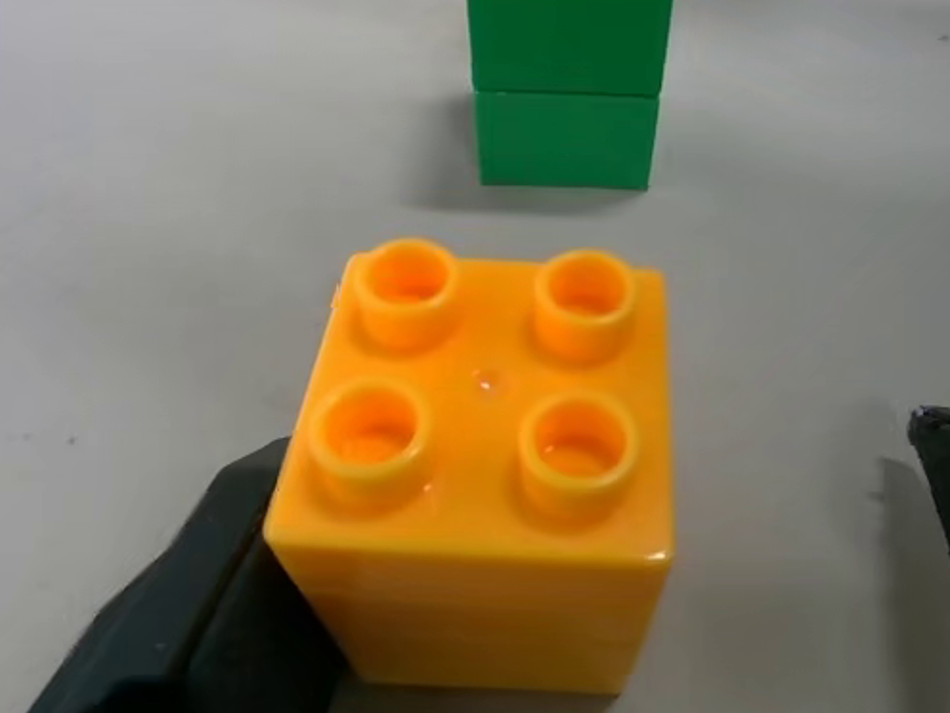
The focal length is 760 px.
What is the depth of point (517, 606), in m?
0.066
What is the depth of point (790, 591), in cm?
9.0
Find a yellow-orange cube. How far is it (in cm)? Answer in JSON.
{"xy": [476, 486], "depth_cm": 6.3}
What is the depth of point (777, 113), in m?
0.148
